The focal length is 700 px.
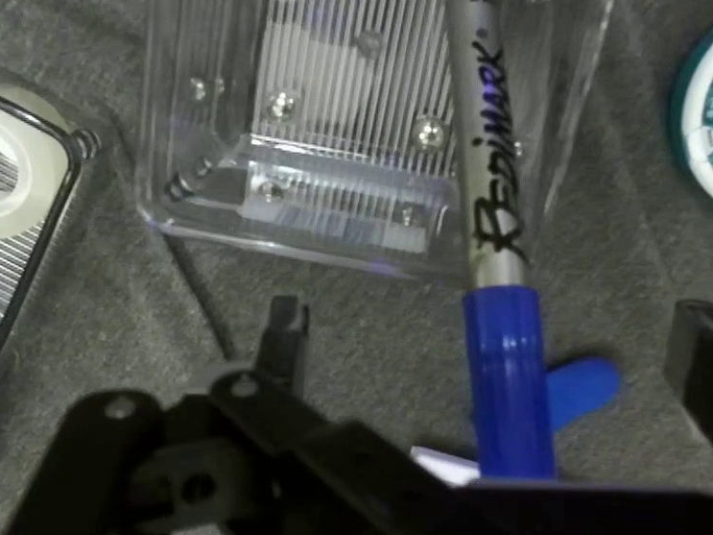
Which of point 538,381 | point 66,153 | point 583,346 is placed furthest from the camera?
point 583,346

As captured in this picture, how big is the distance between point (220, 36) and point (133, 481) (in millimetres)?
178

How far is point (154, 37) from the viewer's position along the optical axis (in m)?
0.25

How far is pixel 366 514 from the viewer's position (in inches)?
3.24

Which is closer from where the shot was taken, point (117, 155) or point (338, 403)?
point (117, 155)

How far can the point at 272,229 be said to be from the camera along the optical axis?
18.1 cm

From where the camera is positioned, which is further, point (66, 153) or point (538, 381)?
point (66, 153)

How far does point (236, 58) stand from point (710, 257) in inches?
7.56

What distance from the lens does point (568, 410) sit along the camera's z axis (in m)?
0.28

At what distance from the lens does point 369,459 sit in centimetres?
9.2

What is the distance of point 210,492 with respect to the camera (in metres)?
0.12

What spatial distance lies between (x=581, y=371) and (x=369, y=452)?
20.5 cm

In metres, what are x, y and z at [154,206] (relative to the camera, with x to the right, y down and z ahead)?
(-0.052, -0.016, 0.183)

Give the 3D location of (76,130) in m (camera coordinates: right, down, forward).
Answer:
(-0.106, -0.052, 0.267)

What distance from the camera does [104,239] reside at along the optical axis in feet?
0.92

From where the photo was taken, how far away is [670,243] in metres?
0.27

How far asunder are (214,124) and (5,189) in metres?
0.09

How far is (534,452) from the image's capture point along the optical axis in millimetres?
141

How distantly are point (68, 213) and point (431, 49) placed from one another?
15.3 centimetres

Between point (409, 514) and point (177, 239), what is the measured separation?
214 millimetres

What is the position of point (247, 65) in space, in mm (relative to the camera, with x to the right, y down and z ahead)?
(-38, -71, 246)

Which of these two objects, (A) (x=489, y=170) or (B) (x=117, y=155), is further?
(B) (x=117, y=155)

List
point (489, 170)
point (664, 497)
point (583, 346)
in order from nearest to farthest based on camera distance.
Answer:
point (664, 497) < point (489, 170) < point (583, 346)
